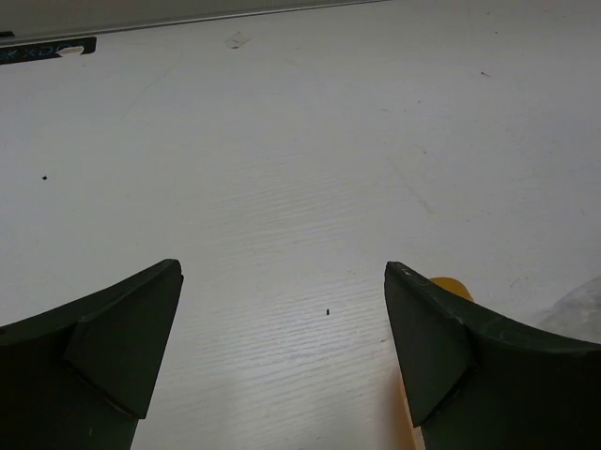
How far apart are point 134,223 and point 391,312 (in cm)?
20.3

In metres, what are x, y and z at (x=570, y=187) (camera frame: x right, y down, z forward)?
(0.221, -0.033, 0.291)

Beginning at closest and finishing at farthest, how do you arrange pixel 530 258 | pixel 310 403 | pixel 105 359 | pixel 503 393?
pixel 503 393, pixel 105 359, pixel 310 403, pixel 530 258

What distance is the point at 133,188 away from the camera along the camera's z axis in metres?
0.286

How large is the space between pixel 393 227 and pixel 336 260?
0.169ft

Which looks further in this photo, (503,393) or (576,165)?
(576,165)

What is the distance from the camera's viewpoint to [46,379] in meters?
0.071

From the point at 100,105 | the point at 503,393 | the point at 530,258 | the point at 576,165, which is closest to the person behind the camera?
the point at 503,393

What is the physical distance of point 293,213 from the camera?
274mm

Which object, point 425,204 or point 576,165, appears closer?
point 425,204

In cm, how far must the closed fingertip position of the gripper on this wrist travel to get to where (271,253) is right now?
10.6

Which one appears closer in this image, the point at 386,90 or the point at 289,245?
the point at 289,245

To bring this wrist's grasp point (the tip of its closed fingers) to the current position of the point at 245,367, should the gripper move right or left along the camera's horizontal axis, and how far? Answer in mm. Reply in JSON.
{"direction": "left", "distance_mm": 22}

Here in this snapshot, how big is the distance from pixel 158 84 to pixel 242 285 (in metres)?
0.237

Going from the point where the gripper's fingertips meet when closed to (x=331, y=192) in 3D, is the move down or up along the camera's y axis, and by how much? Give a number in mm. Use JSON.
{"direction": "up", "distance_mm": 45}

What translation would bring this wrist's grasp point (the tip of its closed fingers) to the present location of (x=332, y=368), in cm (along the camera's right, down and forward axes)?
(2.8, 6.5, 6.4)

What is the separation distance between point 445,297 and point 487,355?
3.3 cm

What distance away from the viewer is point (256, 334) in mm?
224

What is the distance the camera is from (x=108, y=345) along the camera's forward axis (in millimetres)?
94

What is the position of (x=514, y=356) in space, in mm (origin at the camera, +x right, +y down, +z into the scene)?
(37, 21, 61)

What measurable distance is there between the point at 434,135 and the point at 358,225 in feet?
0.405

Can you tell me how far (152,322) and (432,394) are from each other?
8.8 centimetres

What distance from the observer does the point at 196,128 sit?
325 mm

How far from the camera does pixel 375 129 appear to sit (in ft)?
1.071

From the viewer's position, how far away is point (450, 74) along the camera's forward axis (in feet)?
1.228

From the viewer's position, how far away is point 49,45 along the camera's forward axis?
40.1 cm

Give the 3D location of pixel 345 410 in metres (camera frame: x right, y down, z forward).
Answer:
(0.028, 0.100, 0.201)
